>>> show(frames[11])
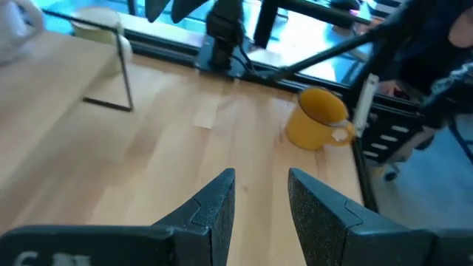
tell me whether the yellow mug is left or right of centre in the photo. right
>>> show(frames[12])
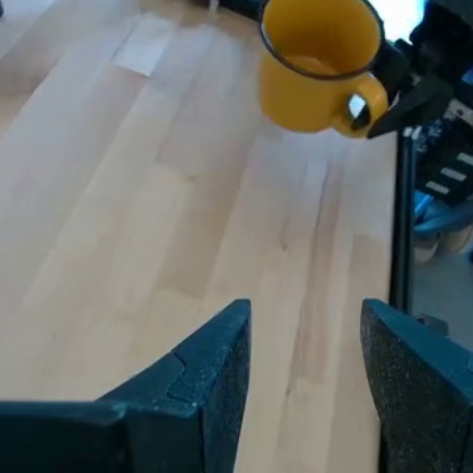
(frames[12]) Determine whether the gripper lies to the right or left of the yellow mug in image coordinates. left
